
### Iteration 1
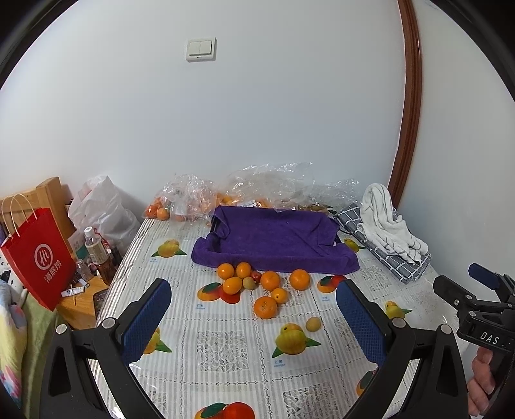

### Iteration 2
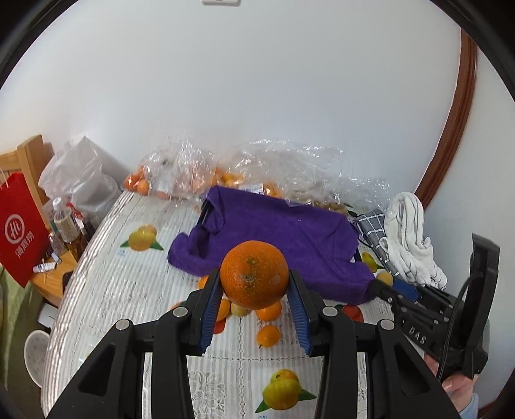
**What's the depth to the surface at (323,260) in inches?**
About 14.9 inches.

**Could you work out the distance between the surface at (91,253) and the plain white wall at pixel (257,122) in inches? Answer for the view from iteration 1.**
approx 25.4 inches

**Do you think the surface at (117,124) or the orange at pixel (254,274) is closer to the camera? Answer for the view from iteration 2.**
That's the orange at pixel (254,274).

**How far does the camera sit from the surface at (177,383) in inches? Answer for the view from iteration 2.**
About 1.6 inches.

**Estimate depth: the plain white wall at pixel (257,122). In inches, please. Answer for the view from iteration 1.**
22.0 inches.

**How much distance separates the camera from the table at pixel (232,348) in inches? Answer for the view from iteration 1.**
10.5 inches from the camera.

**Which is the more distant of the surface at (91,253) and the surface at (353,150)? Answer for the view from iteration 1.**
The more distant is the surface at (353,150).

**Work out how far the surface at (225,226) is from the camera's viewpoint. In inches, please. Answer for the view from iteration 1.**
Maybe 20.7 inches.

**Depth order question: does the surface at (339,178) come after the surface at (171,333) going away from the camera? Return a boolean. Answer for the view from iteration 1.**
True

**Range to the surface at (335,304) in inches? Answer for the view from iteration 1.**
Somewhere near 13.8 inches.

